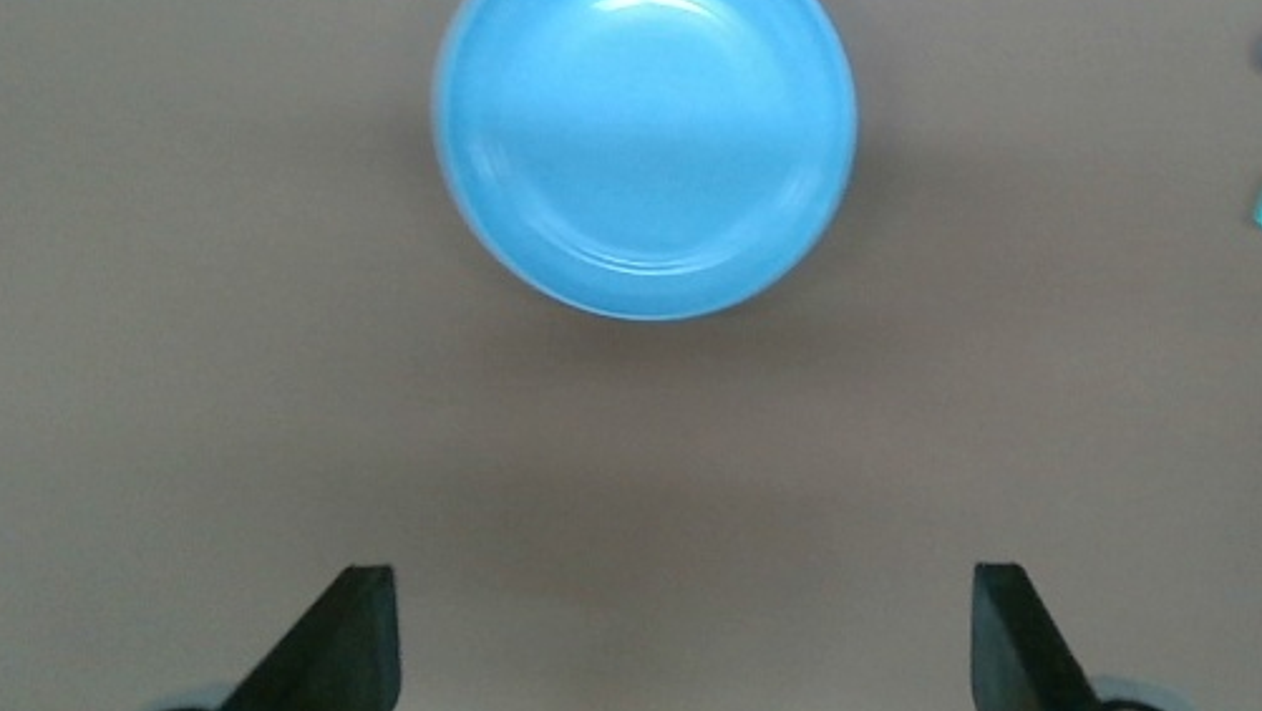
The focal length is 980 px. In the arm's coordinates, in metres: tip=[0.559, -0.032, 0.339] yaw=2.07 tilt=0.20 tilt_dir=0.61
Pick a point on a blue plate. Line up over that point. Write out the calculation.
Blue plate: pixel (648, 114)
Going straight down, the gripper lands at: (711, 152)
Offset right in the picture ≈ -0.030 m
Offset up in the picture ≈ 0.020 m
Picture right, in the arm's axes = (cos(yaw), sin(yaw)) = (cos(2.07), sin(2.07)) = (-0.479, 0.878)
Picture up, in the arm's axes = (-sin(yaw), cos(yaw)) = (-0.878, -0.479)
Move = offset right · picture right + offset up · picture up = -0.030 · (-0.479, 0.878) + 0.020 · (-0.878, -0.479) = (-0.003, -0.036) m
Target = tip + move = (0.559, -0.032) + (-0.003, -0.036) = (0.556, -0.068) m
Length of the move = √((-0.003)² + (-0.036)²) = 0.036 m
Already lined up (within 0.02 m)? 0.036 ≥ 0.02, so no
